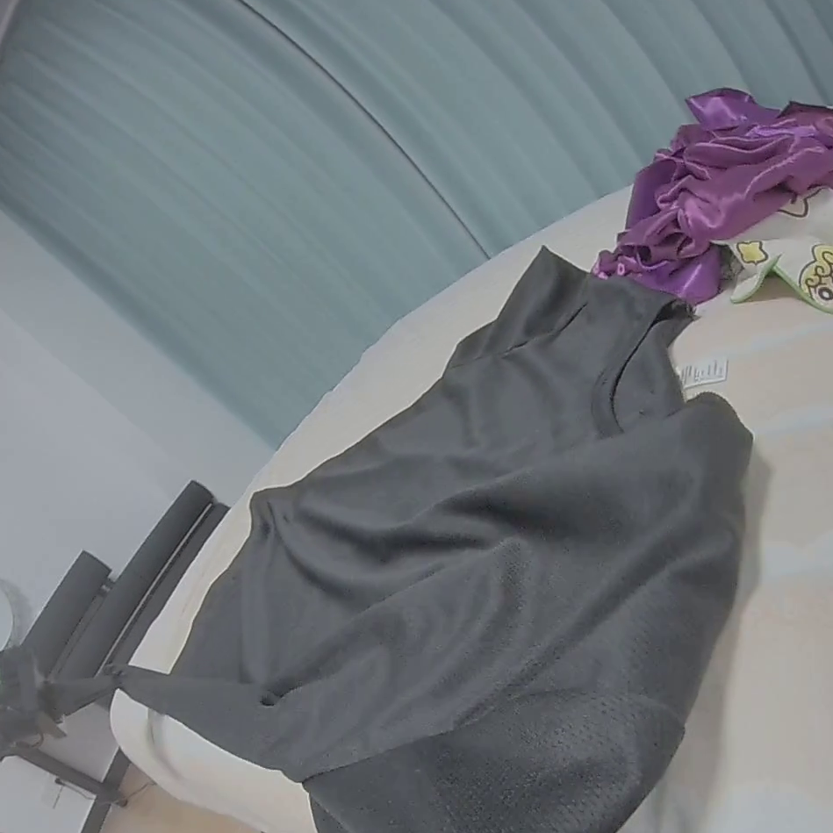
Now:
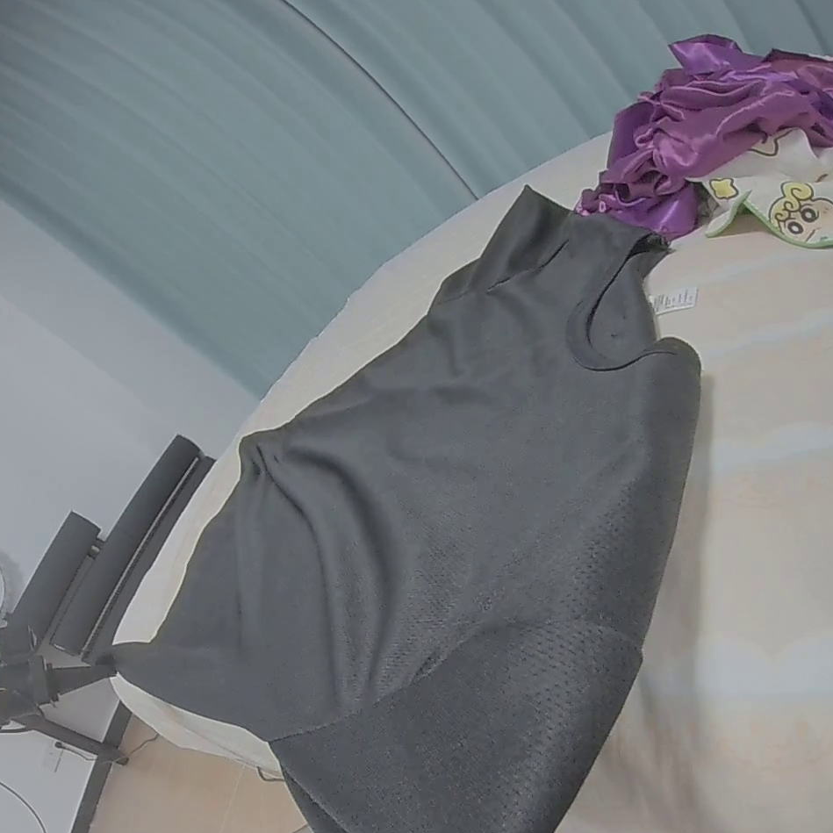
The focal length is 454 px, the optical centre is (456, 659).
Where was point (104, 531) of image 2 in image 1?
[115, 572]
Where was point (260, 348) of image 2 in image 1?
[275, 399]
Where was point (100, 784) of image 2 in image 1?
[97, 826]
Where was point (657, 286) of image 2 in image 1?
[683, 357]
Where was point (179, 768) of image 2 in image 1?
[178, 816]
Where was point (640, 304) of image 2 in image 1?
[667, 377]
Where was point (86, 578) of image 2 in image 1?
[97, 613]
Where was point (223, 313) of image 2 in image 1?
[241, 363]
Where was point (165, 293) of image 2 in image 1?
[185, 340]
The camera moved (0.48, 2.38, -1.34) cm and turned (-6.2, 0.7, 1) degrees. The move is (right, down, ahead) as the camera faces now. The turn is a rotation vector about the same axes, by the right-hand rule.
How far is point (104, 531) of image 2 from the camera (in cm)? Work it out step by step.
In image 1: (115, 572)
Lens distortion: too large to triangulate
Depth by eye: about 182.2 cm
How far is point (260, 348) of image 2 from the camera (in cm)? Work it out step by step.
In image 1: (275, 399)
Lens distortion: too large to triangulate
Depth by eye: about 193.4 cm
